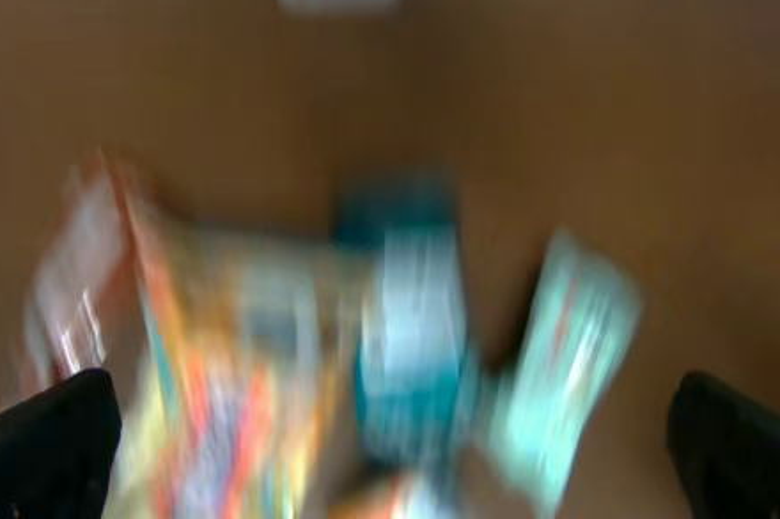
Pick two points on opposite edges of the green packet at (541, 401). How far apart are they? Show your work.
Real span ≈ 17.1 cm
Edge pixels: (507, 482), (604, 259)
Apparent span = √((604 − 507)² + (482 − 259)²) = 243 px
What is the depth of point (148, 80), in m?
0.400
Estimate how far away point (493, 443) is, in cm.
35.6
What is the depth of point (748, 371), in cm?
42.5
